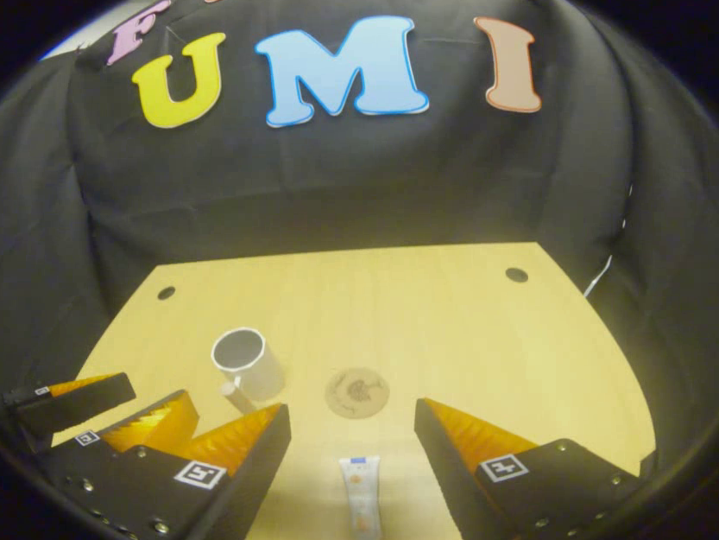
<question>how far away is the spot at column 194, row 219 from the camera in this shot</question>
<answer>~0.689 m</answer>
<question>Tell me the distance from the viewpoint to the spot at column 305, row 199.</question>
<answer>~0.648 m</answer>
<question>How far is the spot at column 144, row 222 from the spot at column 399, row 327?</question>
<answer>~0.826 m</answer>
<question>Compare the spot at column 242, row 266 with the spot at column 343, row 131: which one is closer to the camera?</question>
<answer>the spot at column 343, row 131</answer>
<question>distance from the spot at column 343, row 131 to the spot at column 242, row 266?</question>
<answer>~0.468 m</answer>
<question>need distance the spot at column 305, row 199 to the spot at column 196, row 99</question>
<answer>~0.446 m</answer>
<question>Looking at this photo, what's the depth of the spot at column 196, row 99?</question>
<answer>~0.490 m</answer>
